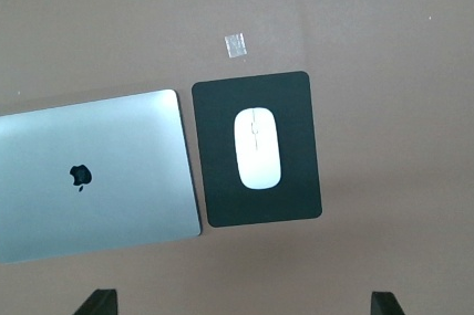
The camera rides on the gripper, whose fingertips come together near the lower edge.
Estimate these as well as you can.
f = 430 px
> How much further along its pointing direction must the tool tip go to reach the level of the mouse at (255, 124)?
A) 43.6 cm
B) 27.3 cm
A
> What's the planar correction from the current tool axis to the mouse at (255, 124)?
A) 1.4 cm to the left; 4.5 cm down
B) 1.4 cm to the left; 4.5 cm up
B
